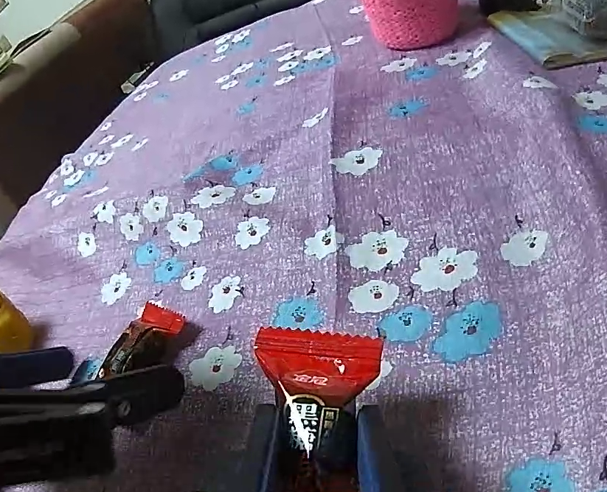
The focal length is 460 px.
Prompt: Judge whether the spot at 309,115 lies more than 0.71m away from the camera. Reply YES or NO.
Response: NO

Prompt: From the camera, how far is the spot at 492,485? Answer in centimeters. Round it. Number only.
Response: 11

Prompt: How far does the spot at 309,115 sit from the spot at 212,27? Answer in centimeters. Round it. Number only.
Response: 127

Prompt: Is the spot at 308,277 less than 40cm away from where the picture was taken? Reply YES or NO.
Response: YES

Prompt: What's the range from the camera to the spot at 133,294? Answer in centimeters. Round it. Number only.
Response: 25

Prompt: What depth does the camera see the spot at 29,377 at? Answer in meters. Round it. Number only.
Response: 0.19

